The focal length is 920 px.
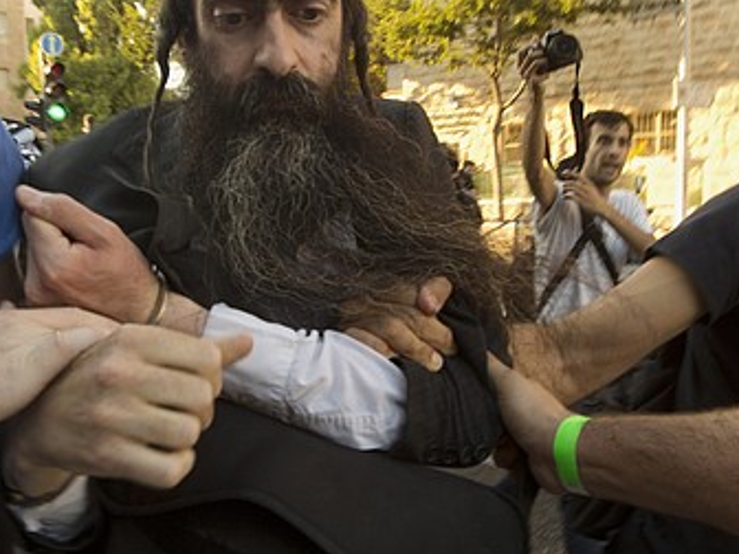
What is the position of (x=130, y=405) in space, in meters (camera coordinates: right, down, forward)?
(-0.26, 0.14, 0.96)

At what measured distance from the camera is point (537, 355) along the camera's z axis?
63.1 inches

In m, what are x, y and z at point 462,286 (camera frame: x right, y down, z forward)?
(0.13, 0.02, 1.36)

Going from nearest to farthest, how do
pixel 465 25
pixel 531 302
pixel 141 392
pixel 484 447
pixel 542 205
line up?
1. pixel 141 392
2. pixel 484 447
3. pixel 531 302
4. pixel 542 205
5. pixel 465 25

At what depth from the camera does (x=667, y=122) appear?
22.2 metres

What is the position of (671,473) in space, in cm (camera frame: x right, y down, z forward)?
(42, 27, 130)

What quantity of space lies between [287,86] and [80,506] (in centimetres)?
83

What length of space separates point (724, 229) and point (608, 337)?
0.30 metres

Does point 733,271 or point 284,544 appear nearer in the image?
point 284,544

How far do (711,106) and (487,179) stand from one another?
203 inches

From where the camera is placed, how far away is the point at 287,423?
107 centimetres

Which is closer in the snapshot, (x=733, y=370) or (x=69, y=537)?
(x=69, y=537)

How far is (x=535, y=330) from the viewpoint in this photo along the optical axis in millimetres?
1641

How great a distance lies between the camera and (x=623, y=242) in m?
4.61

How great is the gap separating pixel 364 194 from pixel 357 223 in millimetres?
60

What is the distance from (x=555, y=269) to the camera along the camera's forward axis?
3908 mm

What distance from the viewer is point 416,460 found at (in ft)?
3.74

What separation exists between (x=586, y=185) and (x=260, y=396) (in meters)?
3.52

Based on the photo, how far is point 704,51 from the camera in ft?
69.8

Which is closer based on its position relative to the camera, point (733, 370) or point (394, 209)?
point (394, 209)

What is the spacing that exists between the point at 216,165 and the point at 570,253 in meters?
2.77

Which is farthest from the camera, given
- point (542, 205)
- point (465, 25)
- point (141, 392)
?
point (465, 25)

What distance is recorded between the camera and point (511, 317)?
1.55m
